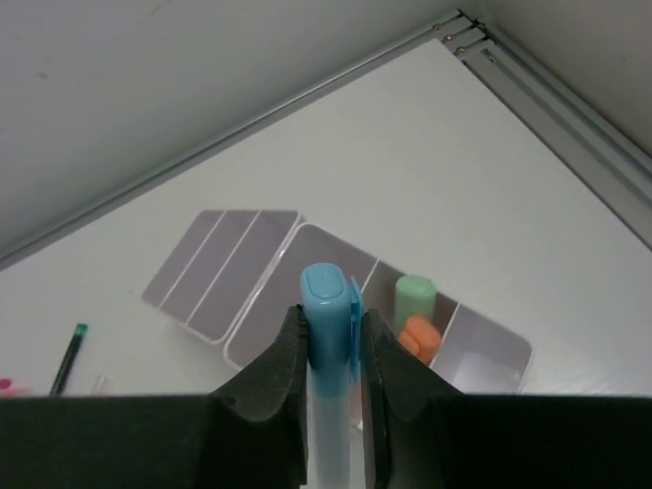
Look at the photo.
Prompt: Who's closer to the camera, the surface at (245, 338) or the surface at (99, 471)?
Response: surface at (99, 471)

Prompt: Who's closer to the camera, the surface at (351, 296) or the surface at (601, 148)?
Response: surface at (351, 296)

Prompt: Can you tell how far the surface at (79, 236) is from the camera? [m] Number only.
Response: 0.535

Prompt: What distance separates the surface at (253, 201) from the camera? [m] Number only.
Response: 0.472

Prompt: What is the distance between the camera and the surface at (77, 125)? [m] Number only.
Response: 0.519

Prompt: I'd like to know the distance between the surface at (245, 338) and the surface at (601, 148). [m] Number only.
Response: 0.355

